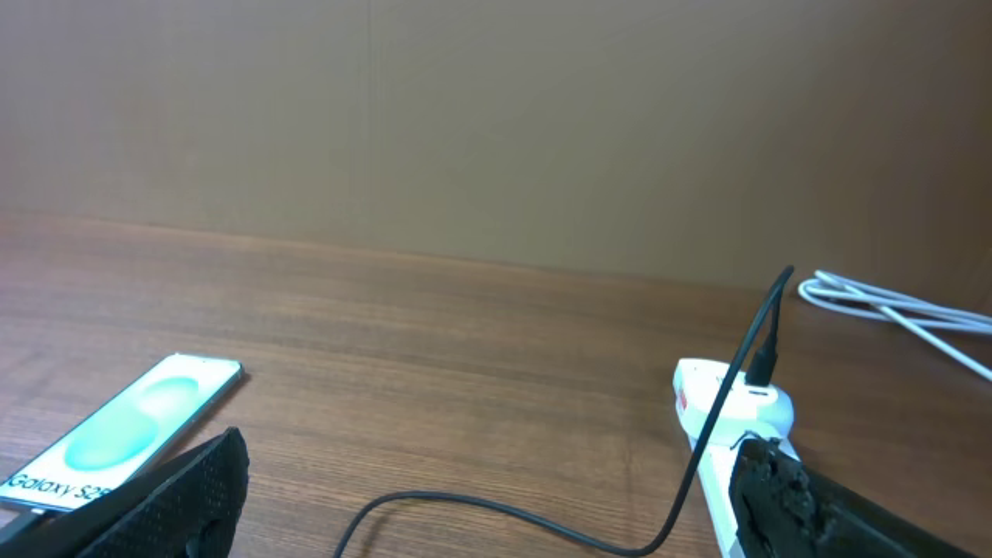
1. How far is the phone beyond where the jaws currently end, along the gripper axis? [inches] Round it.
7 in
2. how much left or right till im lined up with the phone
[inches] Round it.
left: 10 in
